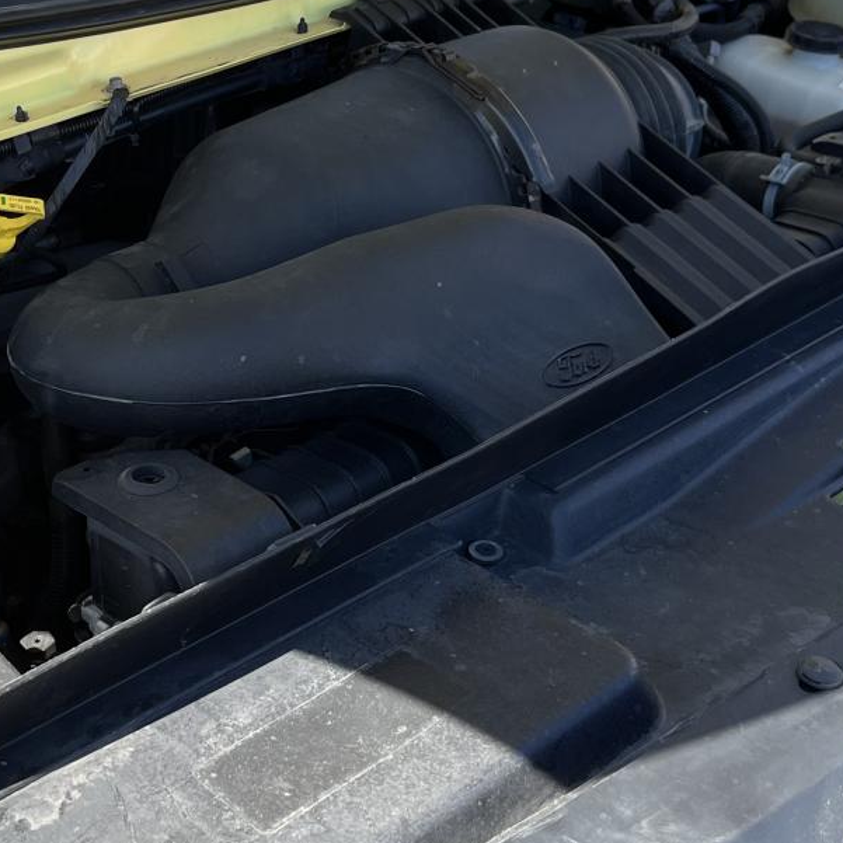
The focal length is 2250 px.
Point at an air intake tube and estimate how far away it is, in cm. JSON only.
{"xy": [361, 261], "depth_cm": 119.6}
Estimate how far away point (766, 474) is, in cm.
115.6
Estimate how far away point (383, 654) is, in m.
1.026
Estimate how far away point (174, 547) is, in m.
1.070
